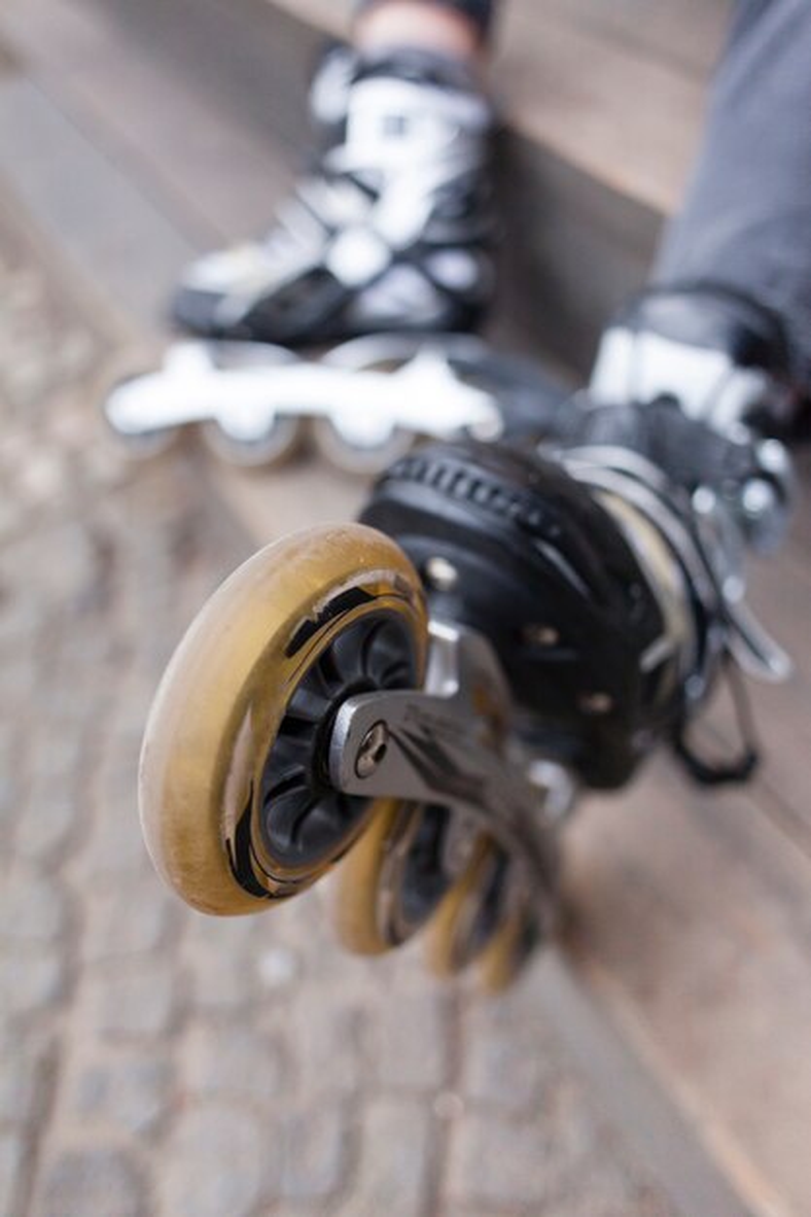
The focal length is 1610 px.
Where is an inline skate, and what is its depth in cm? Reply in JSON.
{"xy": [456, 681], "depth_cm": 40.8}
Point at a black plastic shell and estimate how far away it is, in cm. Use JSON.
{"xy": [537, 593], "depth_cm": 41.5}
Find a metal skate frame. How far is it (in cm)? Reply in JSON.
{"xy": [458, 755], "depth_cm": 41.1}
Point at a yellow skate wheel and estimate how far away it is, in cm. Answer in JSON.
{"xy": [273, 716], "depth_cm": 33.8}
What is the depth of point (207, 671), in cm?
33.3
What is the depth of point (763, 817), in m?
0.61
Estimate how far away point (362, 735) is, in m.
0.36
